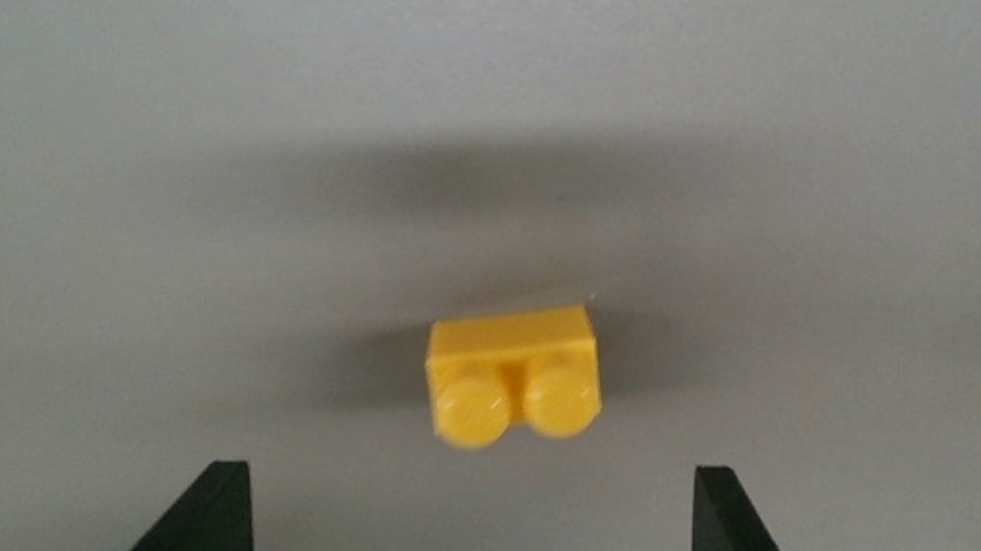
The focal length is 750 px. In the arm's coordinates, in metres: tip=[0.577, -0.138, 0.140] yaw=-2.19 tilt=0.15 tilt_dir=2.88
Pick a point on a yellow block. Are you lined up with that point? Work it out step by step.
Yellow block: pixel (502, 372)
Where the gripper would land: (477, 268)
Gap right in the picture ~ 0.009 m
Gap up in the picture ~ -0.028 m
Picture right, in the arm's axes = (cos(yaw), sin(yaw)) = (cos(-2.19), sin(-2.19)) = (-0.580, -0.814)
Picture up, in the arm's axes = (-sin(yaw), cos(yaw)) = (0.814, -0.580)
Move = gap right * picture right + gap up * picture up = 0.009 * (-0.580, -0.814) + (-0.028) * (0.814, -0.580) = (-0.028, 0.009) m
Target = tip + move = (0.577, -0.138) + (-0.028, 0.009) = (0.549, -0.129) m
Length of the move = sqrt((-0.028)**2 + 0.009**2) = 0.029 m
Lined up (within 0.02 m)? 0.029 >= 0.02, so no
